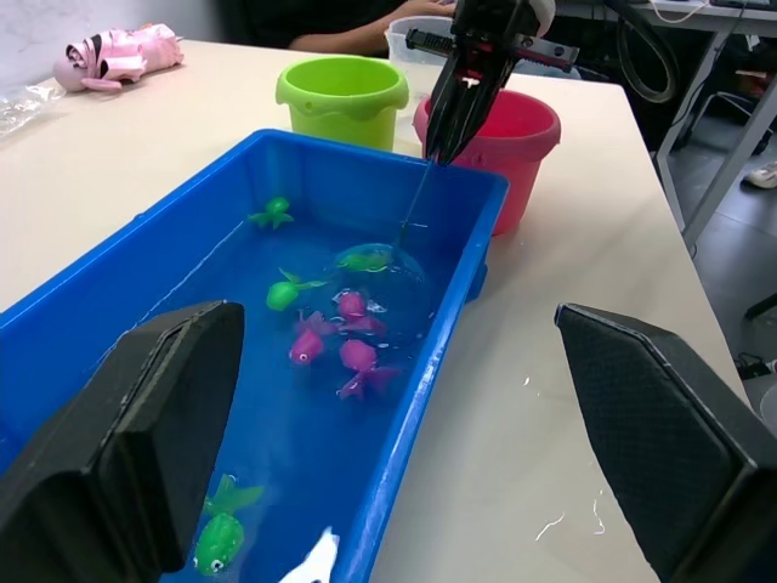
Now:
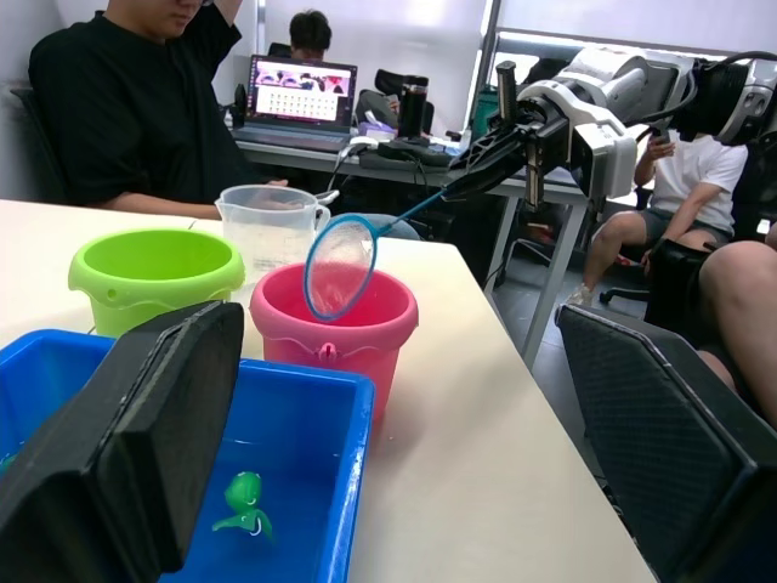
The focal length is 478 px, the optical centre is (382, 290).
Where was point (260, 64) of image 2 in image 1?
out of view
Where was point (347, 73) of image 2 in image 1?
out of view
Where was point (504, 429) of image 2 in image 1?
[630, 252]
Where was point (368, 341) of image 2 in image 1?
[511, 152]
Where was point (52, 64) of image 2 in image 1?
out of view
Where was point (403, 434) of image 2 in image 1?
[534, 243]
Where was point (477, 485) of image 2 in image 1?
[593, 288]
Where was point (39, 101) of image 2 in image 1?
out of view
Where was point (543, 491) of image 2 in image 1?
[654, 302]
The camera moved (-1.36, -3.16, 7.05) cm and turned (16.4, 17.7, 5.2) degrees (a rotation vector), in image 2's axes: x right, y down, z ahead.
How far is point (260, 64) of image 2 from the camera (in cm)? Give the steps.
Same point in image 1: out of view, so can't triangulate
Depth ≈ 143.9 cm
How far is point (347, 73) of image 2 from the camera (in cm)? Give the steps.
Same point in image 1: out of view, so can't triangulate
Depth ≈ 142.5 cm
